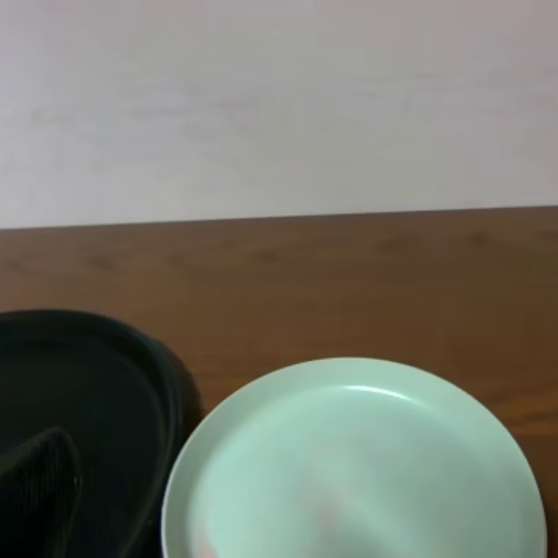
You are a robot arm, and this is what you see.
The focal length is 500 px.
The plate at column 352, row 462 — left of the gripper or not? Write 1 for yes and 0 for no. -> 0
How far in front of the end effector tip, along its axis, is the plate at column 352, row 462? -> Roughly 5.8 inches.
